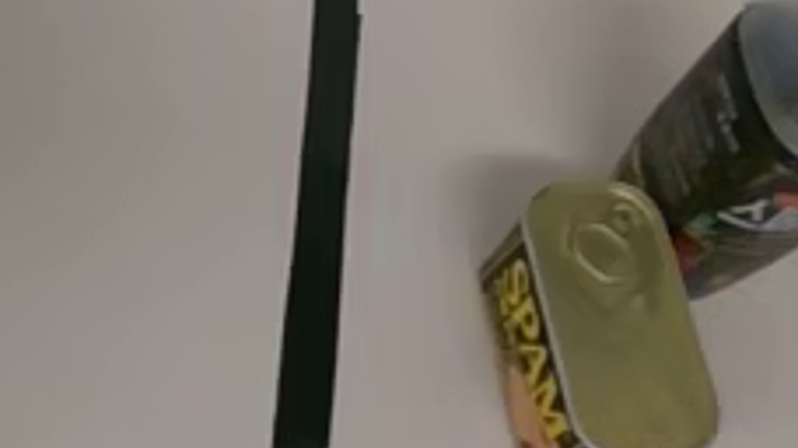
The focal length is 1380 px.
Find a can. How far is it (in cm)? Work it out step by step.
Position in the image: (603, 376)
Edges: (503, 360), (687, 305)
Size in the image = √((687 - 503)² + (360 - 305)²) = 192 px
Real size ≈ 6.6 cm
Depth = focal length · real size / size in the image = 1380 · 6.6 / 192 = 47.4 cm
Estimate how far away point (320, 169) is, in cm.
51.0
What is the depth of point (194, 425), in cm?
44.5
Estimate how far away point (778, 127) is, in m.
0.436
